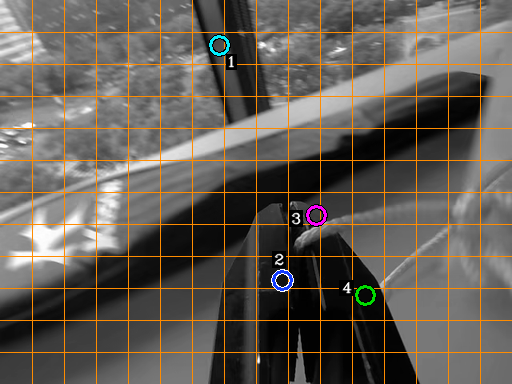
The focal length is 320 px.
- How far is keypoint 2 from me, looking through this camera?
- Around 2.4 inches.
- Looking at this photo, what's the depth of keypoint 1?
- Around 31.6 inches.
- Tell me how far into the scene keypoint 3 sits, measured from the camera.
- Around 3.1 inches.
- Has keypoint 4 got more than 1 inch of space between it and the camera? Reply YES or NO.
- YES.
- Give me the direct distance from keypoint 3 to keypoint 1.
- Around 32.5 inches.
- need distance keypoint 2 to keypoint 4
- Around 0.6 inches.
